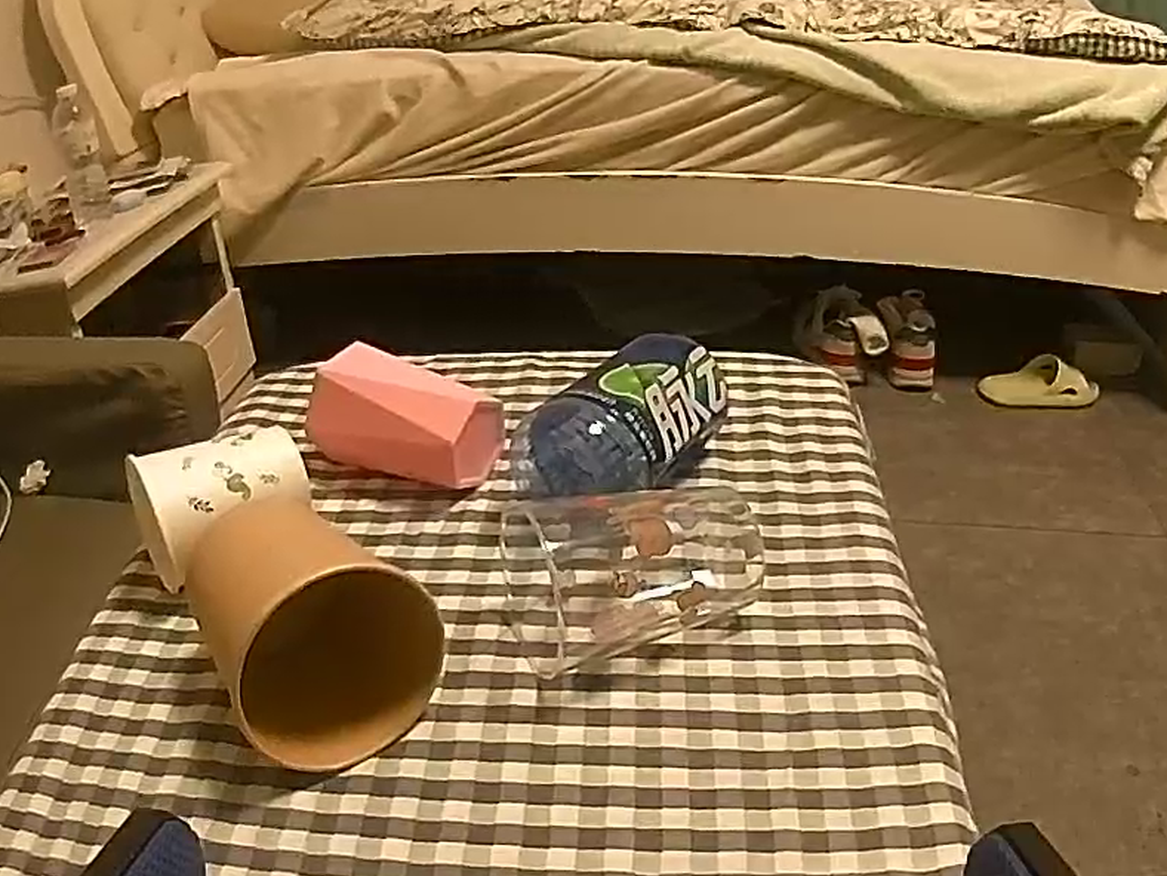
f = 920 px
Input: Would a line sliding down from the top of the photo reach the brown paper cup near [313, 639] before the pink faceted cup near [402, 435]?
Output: No.
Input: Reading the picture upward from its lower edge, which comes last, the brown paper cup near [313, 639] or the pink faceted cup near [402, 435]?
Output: The pink faceted cup.
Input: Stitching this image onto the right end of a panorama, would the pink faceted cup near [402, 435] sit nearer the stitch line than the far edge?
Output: Yes.
